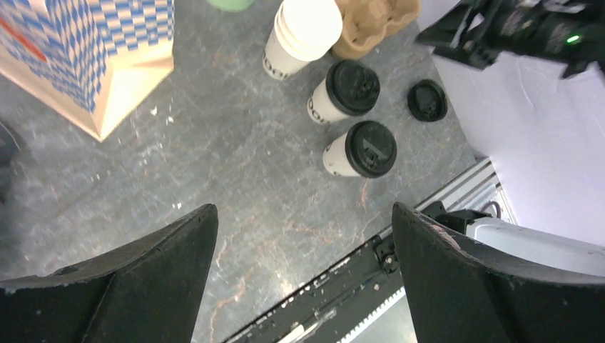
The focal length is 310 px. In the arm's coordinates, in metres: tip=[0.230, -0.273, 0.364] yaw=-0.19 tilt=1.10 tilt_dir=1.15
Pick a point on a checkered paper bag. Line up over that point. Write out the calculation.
Checkered paper bag: pixel (87, 48)
Spot straight below the gripper: (209, 221)
Offset right in the image ≈ -0.135 m
Offset up in the image ≈ 0.152 m
Image right, in the arm's axes = (cos(yaw), sin(yaw)) = (cos(-0.19), sin(-0.19)) = (0.982, -0.189)
Image up, in the arm's axes = (-sin(yaw), cos(yaw)) = (0.189, 0.982)
Move = offset right × image right + offset up × image up = -0.135 × (0.982, -0.189) + 0.152 × (0.189, 0.982) = (-0.104, 0.175) m
New position = tip + move = (0.230, -0.273) + (-0.104, 0.175) = (0.126, -0.098) m
Length of the move = √((-0.104)² + 0.175²) = 0.204 m
Lined up before the move (within 0.02 m)? 0.204 ≥ 0.02, so no
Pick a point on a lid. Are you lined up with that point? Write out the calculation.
Lid: pixel (370, 143)
Spot straight below the gripper: (209, 221)
Offset right in the image ≈ 0.213 m
Offset up in the image ≈ 0.113 m
Image right, in the arm's axes = (cos(yaw), sin(yaw)) = (cos(-0.19), sin(-0.19)) = (0.982, -0.189)
Image up, in the arm's axes = (-sin(yaw), cos(yaw)) = (0.189, 0.982)
Move = offset right × image right + offset up × image up = 0.213 × (0.982, -0.189) + 0.113 × (0.189, 0.982) = (0.231, 0.071) m
New position = tip + move = (0.230, -0.273) + (0.231, 0.071) = (0.461, -0.202) m
Length of the move = √(0.231² + 0.071²) = 0.242 m
Lined up (within 0.02 m)? 0.242 ≥ 0.02, so no
